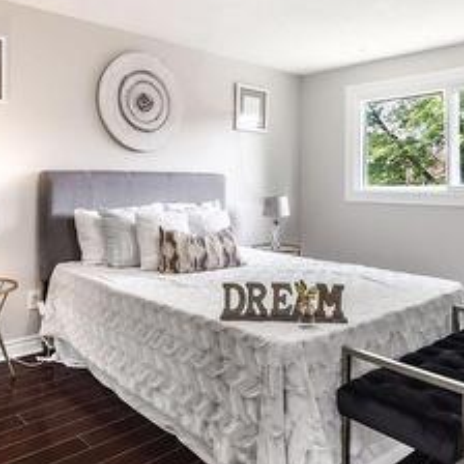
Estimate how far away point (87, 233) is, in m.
3.260
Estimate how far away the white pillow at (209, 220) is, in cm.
358.6
